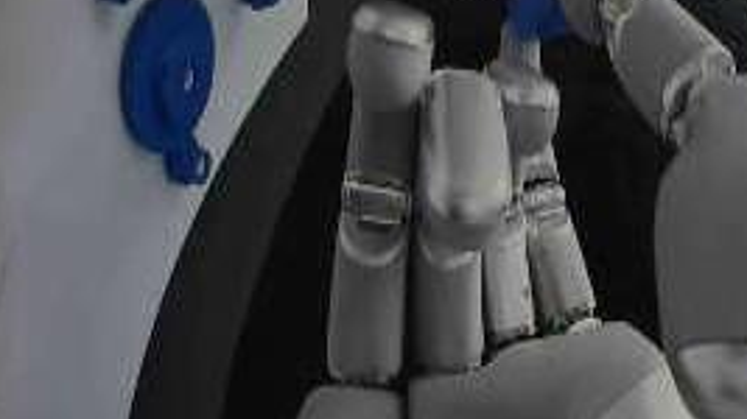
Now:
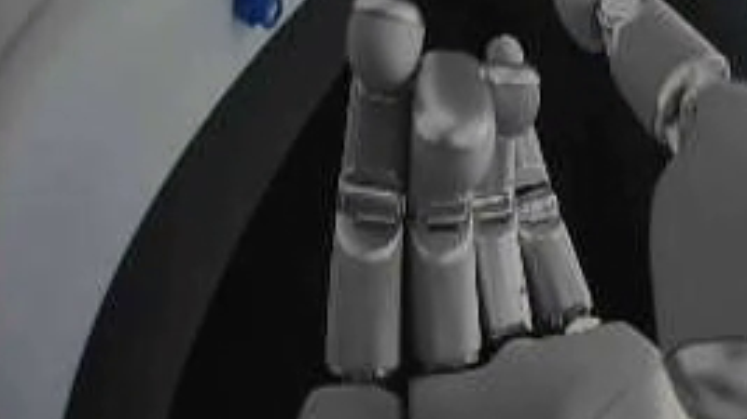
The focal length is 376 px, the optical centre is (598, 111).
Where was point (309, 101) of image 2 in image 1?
[271, 210]
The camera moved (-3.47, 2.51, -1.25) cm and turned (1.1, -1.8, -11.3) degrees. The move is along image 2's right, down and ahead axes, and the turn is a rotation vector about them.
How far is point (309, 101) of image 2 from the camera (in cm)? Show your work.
In image 1: (271, 210)
Lens distortion: too large to triangulate
Estimated depth ≈ 27.2 cm
